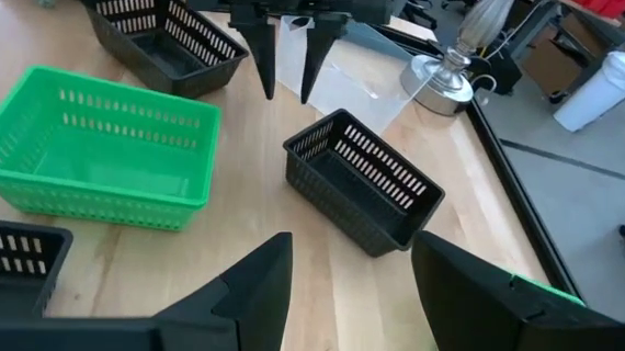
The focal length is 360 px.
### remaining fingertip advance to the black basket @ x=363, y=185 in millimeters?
Approx. 296 millimetres

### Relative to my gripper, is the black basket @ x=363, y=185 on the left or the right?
Right

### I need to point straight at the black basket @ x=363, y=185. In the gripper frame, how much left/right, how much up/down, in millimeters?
43 millimetres to the right; 94 millimetres down

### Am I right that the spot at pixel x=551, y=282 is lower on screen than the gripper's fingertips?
Yes

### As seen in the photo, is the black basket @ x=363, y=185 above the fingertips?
Yes

